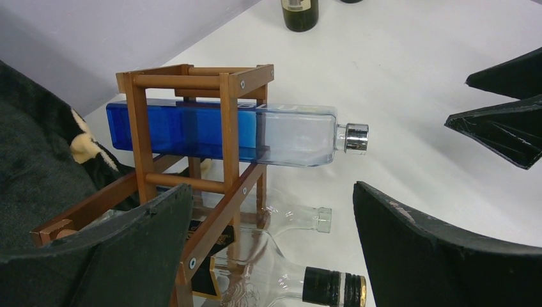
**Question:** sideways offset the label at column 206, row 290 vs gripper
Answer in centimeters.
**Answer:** Left by 5.7 cm.

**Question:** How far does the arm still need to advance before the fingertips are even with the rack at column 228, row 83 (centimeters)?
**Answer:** 12.2 cm.

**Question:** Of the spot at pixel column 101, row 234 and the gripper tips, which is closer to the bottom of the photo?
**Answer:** The spot at pixel column 101, row 234.

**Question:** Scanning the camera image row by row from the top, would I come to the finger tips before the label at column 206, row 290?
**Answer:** Yes.

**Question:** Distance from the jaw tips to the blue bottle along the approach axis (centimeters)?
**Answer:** 12.3 cm.

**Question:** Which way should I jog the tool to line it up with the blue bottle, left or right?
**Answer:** Right.

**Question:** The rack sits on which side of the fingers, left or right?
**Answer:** Left.

